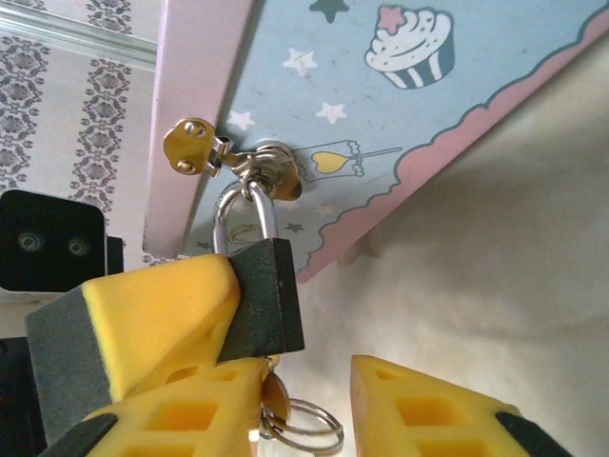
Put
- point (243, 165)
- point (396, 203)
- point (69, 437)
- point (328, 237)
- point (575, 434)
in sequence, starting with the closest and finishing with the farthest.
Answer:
point (69, 437), point (575, 434), point (243, 165), point (396, 203), point (328, 237)

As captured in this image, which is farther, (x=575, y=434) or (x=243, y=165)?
(x=243, y=165)

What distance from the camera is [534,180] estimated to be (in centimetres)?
10.0

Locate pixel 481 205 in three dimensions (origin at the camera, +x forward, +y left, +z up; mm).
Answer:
(115, -55, 8)

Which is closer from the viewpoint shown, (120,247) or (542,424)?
(542,424)

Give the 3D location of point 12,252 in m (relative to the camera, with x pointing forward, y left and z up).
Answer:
(0.141, 0.111, -0.008)

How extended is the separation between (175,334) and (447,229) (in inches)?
3.63

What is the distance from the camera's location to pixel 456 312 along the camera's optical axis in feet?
0.395

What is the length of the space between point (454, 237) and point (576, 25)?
65 millimetres

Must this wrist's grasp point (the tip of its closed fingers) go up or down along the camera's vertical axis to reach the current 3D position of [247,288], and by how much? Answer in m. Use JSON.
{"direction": "up", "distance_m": 0.021}

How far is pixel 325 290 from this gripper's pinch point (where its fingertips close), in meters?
0.116

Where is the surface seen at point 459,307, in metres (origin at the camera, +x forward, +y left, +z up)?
(0.119, -0.049, -0.024)

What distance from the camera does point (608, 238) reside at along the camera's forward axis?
0.082m

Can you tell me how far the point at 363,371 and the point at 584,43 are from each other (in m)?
0.089

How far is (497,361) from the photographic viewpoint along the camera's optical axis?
0.343ft

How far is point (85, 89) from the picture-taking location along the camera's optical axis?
68.9cm

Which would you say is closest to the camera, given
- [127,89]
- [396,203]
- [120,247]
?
[396,203]

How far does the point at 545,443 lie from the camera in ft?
0.184

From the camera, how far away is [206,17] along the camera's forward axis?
3.12 inches

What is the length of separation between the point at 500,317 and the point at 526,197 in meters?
0.034

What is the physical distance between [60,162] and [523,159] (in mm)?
747

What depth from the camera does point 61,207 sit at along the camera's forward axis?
0.162 m

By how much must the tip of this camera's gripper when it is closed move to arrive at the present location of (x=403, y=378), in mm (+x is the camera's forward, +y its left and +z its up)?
(-17, -20, 5)

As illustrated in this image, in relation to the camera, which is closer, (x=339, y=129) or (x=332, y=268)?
(x=339, y=129)

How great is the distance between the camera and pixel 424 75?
0.092 metres

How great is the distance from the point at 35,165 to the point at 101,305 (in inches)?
27.48

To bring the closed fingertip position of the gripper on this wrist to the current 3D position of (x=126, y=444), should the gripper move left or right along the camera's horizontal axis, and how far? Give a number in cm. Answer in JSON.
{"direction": "left", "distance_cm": 2.8}
